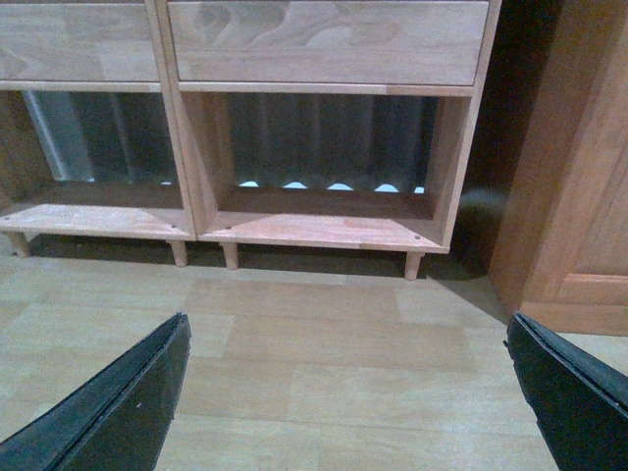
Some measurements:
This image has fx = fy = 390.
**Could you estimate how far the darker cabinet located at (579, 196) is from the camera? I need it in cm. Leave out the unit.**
69.0

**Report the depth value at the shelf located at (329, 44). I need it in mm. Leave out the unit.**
703

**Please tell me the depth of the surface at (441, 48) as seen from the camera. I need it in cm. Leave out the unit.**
69.2

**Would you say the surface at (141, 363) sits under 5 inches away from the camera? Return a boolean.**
True

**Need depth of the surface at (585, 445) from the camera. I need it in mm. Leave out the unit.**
77

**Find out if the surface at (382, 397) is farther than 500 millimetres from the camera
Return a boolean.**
True

